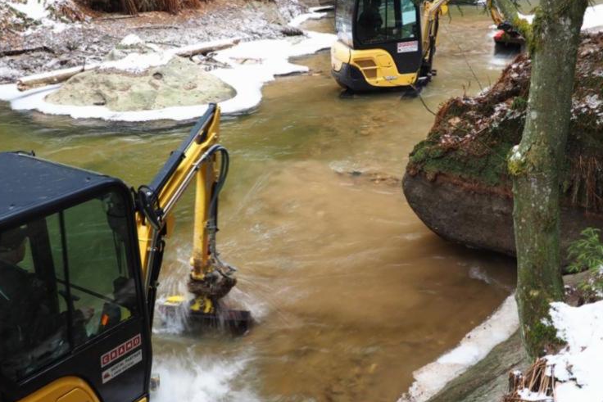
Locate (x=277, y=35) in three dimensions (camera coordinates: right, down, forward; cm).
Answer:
(-59, -403, 1774)

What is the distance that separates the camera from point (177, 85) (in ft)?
40.7

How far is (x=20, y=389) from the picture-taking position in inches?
136

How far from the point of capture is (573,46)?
11.2 feet

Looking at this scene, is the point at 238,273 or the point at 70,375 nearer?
the point at 70,375

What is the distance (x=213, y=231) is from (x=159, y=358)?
110 centimetres

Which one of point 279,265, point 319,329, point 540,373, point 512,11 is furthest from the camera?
point 279,265

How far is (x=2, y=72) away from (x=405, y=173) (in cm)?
945

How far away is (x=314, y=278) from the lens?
7060mm

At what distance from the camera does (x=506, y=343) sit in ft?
17.0

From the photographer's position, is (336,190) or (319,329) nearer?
(319,329)

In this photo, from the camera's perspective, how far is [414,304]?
21.4 feet

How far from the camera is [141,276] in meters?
4.08

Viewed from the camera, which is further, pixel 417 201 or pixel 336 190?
pixel 336 190

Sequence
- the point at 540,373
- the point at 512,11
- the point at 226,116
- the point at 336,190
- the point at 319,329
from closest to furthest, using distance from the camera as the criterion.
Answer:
the point at 540,373 < the point at 512,11 < the point at 319,329 < the point at 336,190 < the point at 226,116

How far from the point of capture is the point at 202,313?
19.5 ft

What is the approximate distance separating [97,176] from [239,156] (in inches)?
259

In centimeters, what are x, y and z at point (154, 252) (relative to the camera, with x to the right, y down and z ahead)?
(-95, 33, 464)

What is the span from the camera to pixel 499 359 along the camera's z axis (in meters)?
4.83

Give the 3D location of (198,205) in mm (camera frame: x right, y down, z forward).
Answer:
(-780, 31, 5496)

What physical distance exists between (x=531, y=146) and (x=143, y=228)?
2.38 metres

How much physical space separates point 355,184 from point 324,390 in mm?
4215

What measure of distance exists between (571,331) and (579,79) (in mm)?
3903
